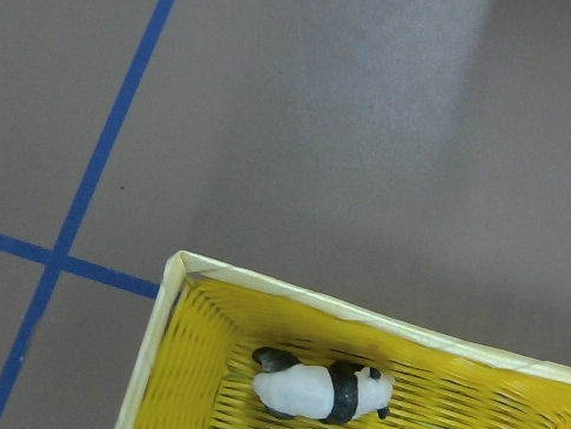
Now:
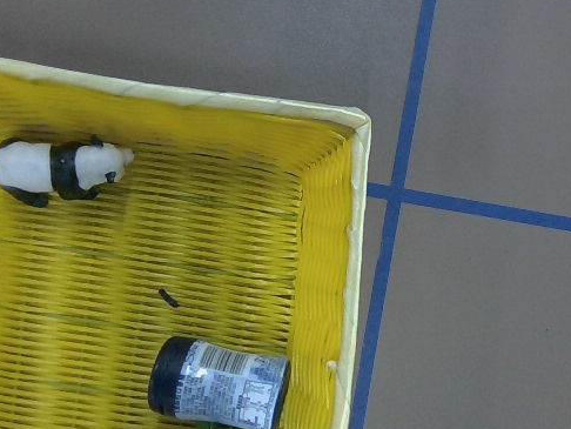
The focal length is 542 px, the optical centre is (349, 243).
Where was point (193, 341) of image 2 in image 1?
out of view
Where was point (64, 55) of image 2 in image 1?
[323, 255]
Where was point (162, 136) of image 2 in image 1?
[426, 365]
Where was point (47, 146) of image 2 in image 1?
[325, 372]
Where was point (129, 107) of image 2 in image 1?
[427, 352]
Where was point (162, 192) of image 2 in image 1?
[406, 415]
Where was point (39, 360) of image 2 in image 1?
out of view
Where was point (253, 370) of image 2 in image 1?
out of view
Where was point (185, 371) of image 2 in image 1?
out of view
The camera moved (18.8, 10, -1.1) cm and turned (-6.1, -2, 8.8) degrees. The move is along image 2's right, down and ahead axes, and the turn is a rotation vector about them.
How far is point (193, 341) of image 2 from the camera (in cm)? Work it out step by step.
Match in image 1: out of view, so can't triangulate
Depth by eye ~ 33.9 cm
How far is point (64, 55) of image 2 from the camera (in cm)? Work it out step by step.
Match in image 1: (323, 255)
Lens distortion: small
Without the rotation = (323, 255) rotated by (6.1, 2, -8.8) degrees = (340, 200)
Parallax in x = 340 - 64 = 276 px
Pixels from centre = 340 - 349 = -9 px
Depth = (focal length * move right - pixels from centre * move ahead) / parallax = (542 * 18.8 - (-9) * (-1.1)) / 276 = (10189.6 - 9.9) / 276 = 10179.7 / 276 = 36.9 cm
